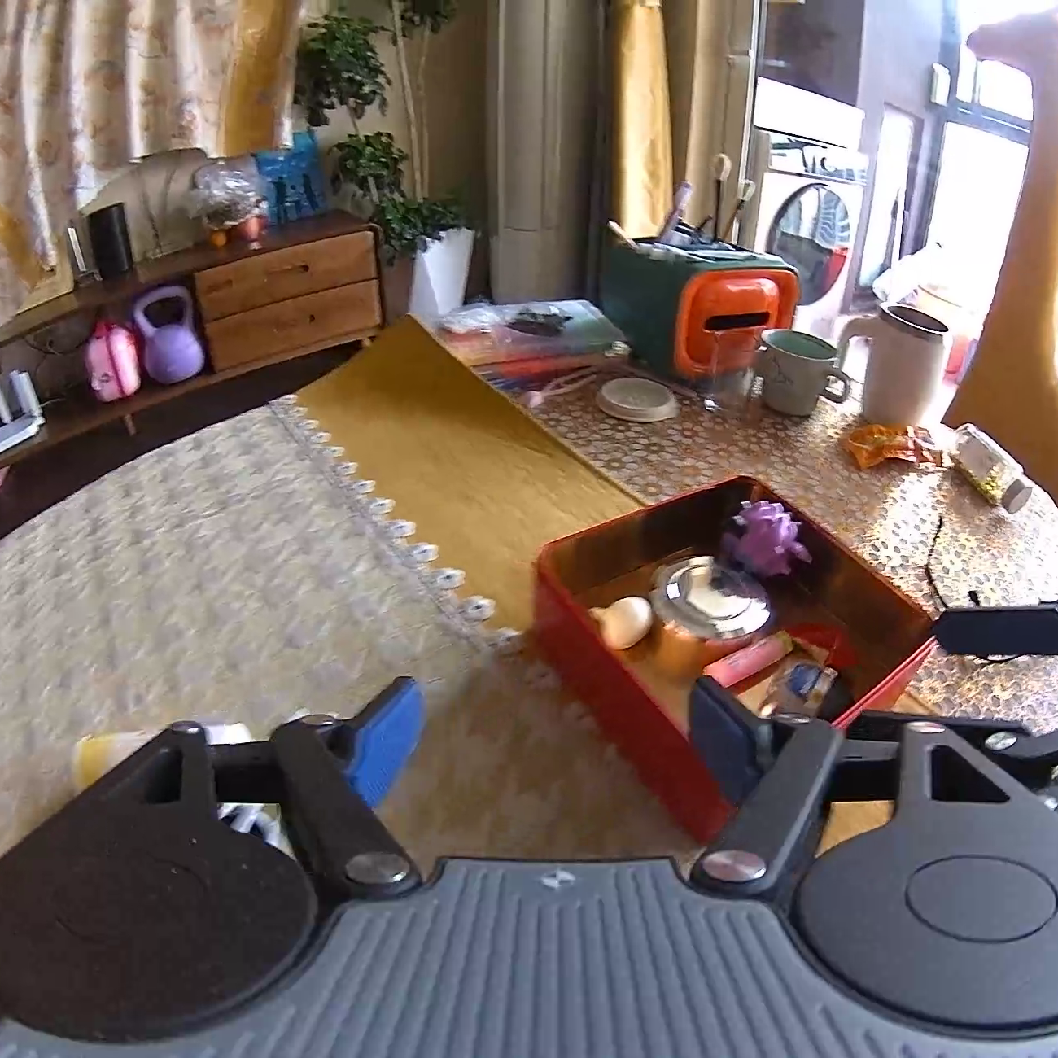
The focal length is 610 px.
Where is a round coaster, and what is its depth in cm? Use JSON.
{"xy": [635, 400], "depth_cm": 61.7}
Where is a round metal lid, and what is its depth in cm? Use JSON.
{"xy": [714, 592], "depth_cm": 37.0}
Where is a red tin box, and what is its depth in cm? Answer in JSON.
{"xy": [628, 692], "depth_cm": 28.7}
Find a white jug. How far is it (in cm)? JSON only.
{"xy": [903, 362], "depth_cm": 55.1}
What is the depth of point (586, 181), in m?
1.569
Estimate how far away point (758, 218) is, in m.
1.673
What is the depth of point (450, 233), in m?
1.591
